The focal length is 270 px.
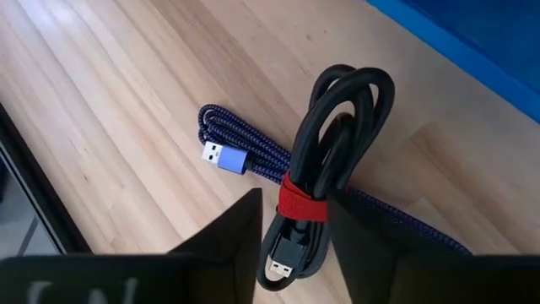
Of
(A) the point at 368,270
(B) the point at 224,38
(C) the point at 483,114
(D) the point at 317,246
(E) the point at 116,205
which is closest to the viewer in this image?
(A) the point at 368,270

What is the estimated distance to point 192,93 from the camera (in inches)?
7.43

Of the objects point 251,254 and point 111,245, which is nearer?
point 251,254

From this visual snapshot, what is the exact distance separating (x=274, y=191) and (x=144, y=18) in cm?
15.8

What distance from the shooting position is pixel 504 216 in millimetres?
117

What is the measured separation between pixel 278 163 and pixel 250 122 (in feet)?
0.11

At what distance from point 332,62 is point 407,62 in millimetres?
35

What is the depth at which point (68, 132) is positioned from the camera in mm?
274

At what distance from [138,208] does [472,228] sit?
238mm

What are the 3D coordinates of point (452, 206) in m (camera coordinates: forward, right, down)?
(0.126, 0.084, 0.024)

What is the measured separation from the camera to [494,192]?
117 millimetres

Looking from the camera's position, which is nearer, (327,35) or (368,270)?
(368,270)

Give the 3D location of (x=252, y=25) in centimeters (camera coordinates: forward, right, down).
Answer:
(15.9, -1.1, -7.5)

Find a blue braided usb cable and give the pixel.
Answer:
[245, 144]

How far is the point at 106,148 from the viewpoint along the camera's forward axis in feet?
0.81

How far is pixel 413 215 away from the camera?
5.26 inches

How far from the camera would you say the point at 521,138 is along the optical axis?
0.11 meters

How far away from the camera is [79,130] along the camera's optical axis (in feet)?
0.87
